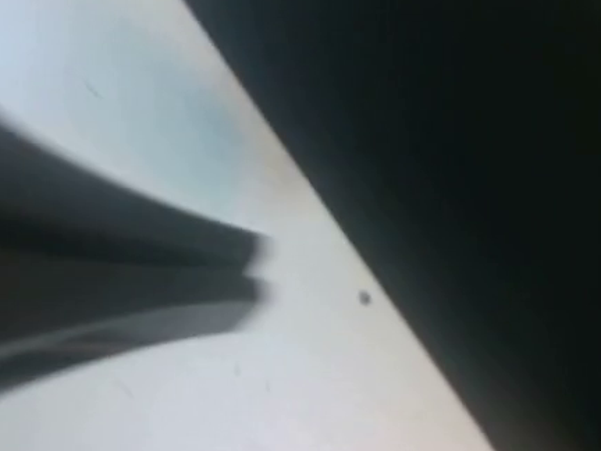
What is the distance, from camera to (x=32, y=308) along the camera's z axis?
0.150m

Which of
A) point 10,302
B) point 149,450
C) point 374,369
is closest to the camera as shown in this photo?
point 10,302

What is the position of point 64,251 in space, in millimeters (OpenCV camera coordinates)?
(-42, 5, 155)

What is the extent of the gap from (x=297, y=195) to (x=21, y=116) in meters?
0.105

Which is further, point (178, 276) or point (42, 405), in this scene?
point (42, 405)

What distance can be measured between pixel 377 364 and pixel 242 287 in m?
0.047

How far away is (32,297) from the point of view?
15.0 centimetres

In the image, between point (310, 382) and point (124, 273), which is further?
point (310, 382)

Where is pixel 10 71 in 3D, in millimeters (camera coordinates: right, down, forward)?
(-91, -48, 277)

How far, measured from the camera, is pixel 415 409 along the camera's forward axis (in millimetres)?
207

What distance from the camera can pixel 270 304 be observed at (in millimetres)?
228

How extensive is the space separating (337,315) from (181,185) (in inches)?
2.37

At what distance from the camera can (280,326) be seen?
227mm

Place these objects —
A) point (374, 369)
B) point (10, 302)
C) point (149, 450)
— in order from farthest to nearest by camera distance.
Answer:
point (149, 450)
point (374, 369)
point (10, 302)

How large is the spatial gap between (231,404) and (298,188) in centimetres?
6.7

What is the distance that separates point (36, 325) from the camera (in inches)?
5.91

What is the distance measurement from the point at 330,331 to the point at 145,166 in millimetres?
75

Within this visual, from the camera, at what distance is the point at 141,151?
0.249m

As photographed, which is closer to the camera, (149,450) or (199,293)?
(199,293)

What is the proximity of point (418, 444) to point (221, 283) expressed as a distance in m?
0.069

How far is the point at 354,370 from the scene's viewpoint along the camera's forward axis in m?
0.216

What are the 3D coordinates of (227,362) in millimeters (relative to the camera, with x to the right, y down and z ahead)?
(-21, 39, 240)

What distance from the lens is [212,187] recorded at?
0.772 ft
